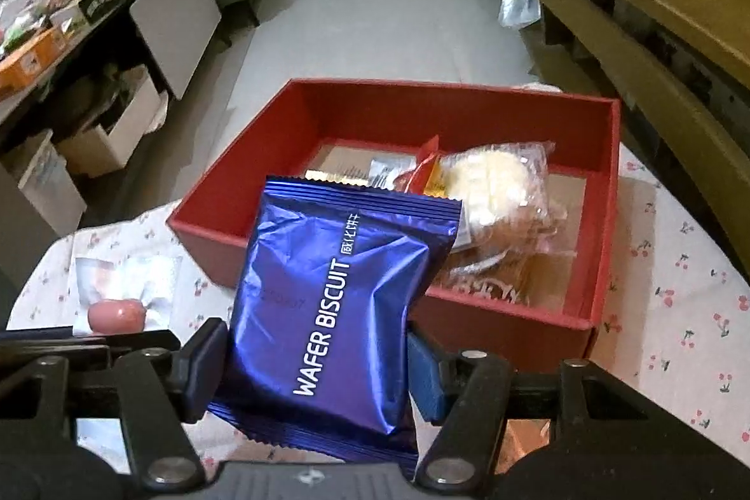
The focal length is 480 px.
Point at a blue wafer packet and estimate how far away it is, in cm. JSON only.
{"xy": [339, 261], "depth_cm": 14.9}
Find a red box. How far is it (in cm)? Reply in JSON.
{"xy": [311, 115], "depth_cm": 43.8}
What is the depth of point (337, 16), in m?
1.464
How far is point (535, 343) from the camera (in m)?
0.209
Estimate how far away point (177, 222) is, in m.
0.327
